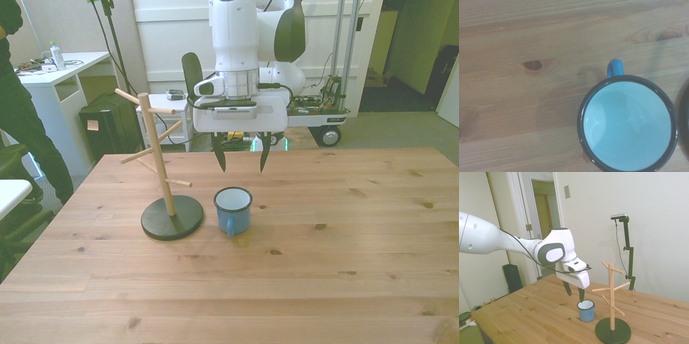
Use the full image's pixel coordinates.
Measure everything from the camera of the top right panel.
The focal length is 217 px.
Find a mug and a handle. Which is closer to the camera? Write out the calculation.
Mug: at (628, 123), depth ≈ 27.2 cm
Handle: at (616, 68), depth ≈ 22.8 cm
Depths: 22.8 < 27.2
Answer: handle
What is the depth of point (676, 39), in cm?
29.2
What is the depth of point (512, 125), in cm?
27.8
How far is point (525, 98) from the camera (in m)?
0.284
